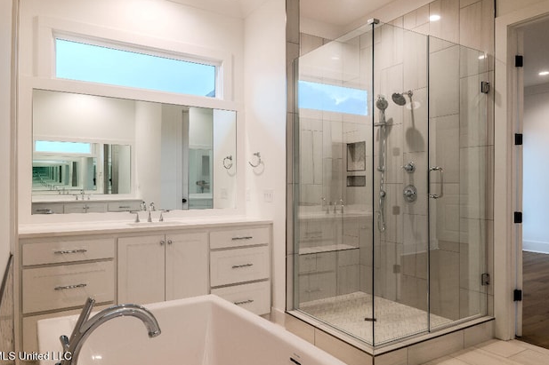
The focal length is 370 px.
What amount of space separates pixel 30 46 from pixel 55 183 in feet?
3.56

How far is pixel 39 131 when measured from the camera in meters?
2.96

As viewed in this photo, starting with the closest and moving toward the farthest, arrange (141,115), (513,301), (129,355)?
(129,355)
(513,301)
(141,115)

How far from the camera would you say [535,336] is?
2854 millimetres

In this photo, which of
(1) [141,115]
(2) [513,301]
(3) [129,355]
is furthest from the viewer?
(1) [141,115]

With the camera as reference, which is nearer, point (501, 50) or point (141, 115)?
point (501, 50)

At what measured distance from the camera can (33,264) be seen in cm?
243

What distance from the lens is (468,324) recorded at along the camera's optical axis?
276 centimetres

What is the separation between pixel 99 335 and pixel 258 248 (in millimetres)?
1762

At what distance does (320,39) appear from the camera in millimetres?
3420

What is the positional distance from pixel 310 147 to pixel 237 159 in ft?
3.26

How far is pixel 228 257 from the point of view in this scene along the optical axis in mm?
3153

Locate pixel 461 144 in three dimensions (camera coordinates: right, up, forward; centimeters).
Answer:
(149, 31, 298)

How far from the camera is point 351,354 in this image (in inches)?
95.2

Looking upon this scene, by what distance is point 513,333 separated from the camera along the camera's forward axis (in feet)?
9.31

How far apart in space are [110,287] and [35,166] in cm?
115

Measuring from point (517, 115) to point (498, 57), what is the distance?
474 millimetres

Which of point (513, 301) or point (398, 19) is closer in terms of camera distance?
point (513, 301)

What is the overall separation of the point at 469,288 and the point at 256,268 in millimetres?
1733

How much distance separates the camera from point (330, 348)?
2.60 metres

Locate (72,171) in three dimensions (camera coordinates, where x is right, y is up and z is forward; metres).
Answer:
(-1.68, 0.09, 3.10)

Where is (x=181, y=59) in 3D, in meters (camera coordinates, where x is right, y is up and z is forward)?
(-0.92, 1.20, 3.67)

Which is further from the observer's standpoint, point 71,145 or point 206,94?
point 206,94
